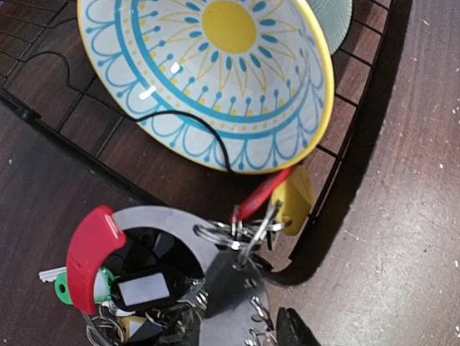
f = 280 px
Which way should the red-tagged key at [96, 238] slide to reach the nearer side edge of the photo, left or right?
left
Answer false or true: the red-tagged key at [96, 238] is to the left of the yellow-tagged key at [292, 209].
true
